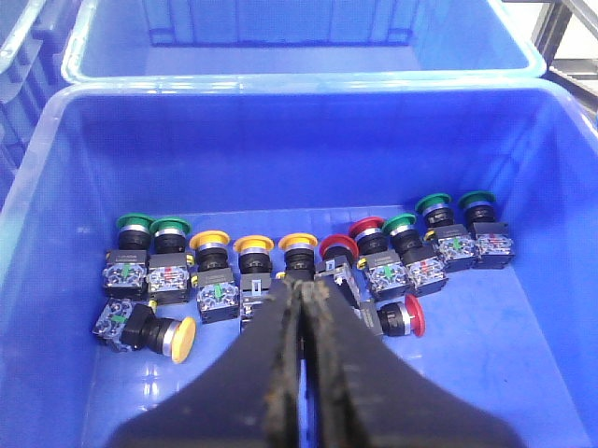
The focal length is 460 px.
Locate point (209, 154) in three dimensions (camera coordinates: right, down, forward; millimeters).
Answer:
(-82, -44, 417)

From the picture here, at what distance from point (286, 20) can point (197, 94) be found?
357 millimetres

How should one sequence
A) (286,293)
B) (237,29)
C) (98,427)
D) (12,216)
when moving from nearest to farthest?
(286,293) < (12,216) < (98,427) < (237,29)

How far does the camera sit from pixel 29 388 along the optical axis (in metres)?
0.275

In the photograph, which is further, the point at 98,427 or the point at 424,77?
the point at 424,77

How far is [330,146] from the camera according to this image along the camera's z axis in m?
0.424

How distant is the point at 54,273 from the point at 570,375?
41.4cm

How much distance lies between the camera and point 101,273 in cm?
40.6

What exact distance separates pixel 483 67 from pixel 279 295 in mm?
471

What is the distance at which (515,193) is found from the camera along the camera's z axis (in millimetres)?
459

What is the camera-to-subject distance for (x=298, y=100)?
380 millimetres

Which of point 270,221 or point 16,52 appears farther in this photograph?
point 270,221

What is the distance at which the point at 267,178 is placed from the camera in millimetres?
449

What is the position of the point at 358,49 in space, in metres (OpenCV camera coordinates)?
(0.089, -0.234, 0.701)

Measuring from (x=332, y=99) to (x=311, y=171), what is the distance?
0.086 metres

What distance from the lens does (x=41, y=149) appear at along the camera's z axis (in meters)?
0.318

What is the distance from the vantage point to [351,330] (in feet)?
0.285

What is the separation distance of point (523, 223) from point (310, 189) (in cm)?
21.0

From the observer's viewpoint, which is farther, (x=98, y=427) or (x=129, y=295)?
(x=129, y=295)

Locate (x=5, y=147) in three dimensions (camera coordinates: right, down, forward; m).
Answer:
(-0.239, -0.046, 0.375)

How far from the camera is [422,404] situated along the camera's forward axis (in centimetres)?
6.1

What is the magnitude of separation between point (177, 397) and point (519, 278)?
459 millimetres

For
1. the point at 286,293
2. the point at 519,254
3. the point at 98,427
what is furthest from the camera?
the point at 519,254
